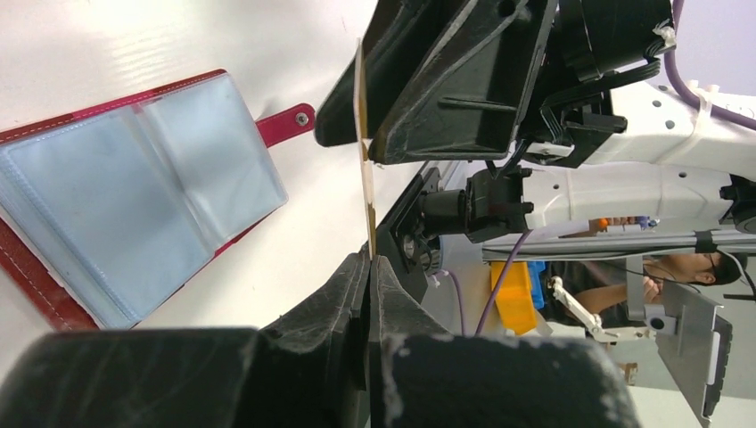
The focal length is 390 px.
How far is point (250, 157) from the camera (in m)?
0.265
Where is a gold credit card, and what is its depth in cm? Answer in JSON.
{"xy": [360, 97], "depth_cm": 15.1}
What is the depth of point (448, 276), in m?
0.646
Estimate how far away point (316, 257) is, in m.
0.341
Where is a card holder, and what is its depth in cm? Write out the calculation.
Pixel: (137, 185)
Edge pixels: (36, 250), (262, 140)
Apparent size = sqrt((262 - 36)^2 + (250 - 140)^2) = 251 px
Physical size: about 13.7 cm
Depth = focal length * physical size / apparent size = 390 * 13.7 / 251 = 21.3 cm
